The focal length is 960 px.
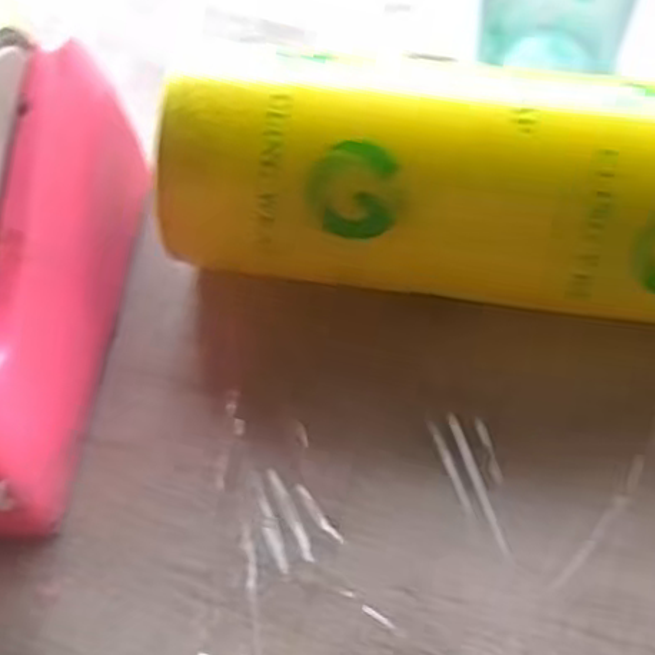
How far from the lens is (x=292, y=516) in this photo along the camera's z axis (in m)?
0.356

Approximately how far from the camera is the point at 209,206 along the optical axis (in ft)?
1.175

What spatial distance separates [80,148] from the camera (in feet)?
1.212

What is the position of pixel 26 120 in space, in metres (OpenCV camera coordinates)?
(-0.109, -0.074, 0.348)

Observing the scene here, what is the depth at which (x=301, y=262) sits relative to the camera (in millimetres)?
363

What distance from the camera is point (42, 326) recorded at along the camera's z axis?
343 mm

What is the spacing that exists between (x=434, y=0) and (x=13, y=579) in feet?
1.186

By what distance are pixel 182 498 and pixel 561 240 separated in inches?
6.63

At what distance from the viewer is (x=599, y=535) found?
347 millimetres

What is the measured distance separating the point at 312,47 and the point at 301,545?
0.278 m

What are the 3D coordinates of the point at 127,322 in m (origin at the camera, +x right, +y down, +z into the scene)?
(-0.086, -0.002, 0.408)

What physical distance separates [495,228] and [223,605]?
0.552 ft

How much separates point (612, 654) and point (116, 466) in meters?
0.194

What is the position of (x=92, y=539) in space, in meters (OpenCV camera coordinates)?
(-0.089, 0.081, 0.354)

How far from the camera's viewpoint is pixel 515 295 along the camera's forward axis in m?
0.360

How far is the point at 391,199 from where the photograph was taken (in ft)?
1.153

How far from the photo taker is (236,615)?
1.105 feet

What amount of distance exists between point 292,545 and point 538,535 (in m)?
0.090
